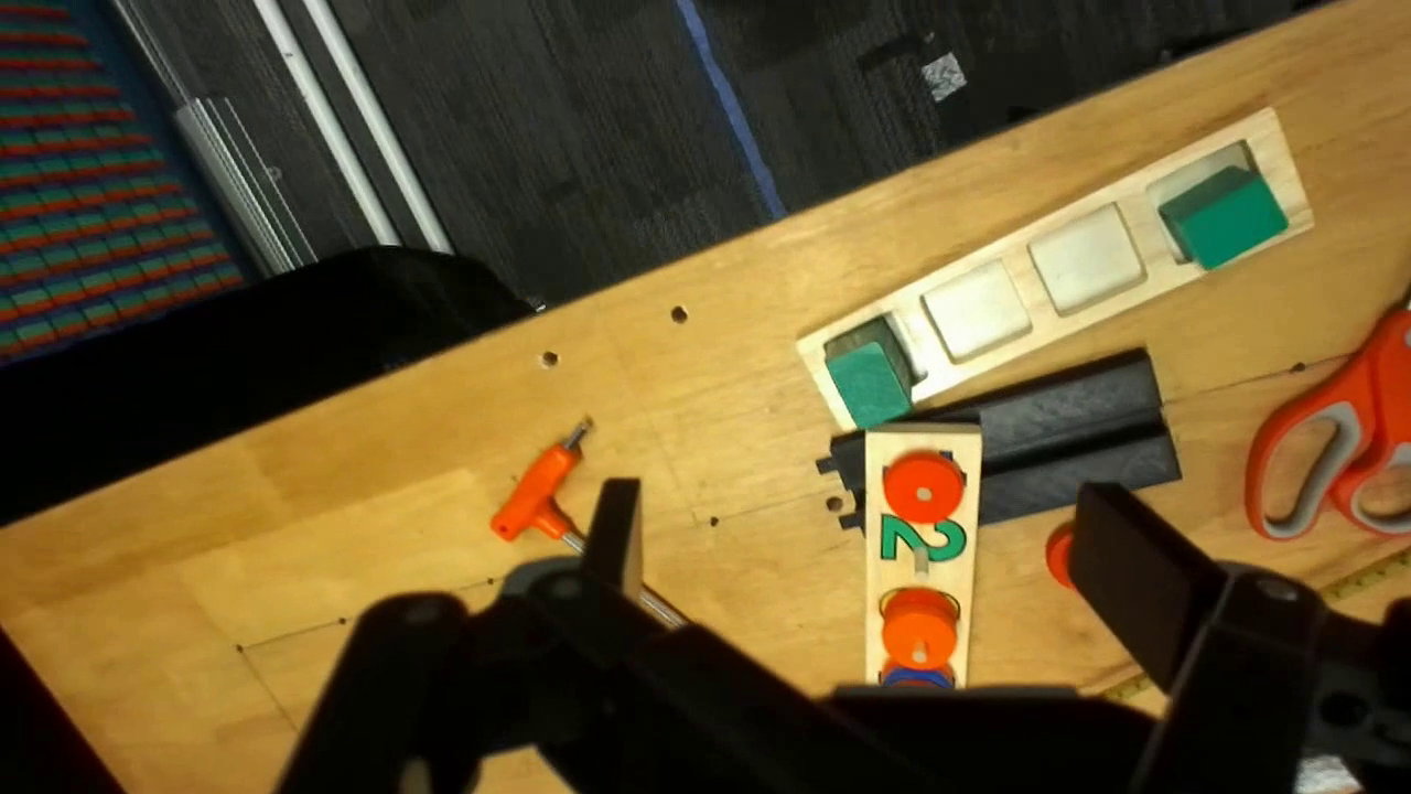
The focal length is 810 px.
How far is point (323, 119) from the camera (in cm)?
138.5
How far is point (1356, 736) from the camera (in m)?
0.113
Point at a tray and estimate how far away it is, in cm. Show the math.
Pixel: (976, 311)
Edge pixels: (1032, 223), (1083, 329)
Size in pixels = √((1083 - 1032)² + (329 - 223)²) = 118 px
Physical size ≈ 5.3 cm
Depth = focal length · physical size / size in pixels = 810 · 5.3 / 118 = 36.4 cm
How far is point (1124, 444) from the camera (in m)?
0.377
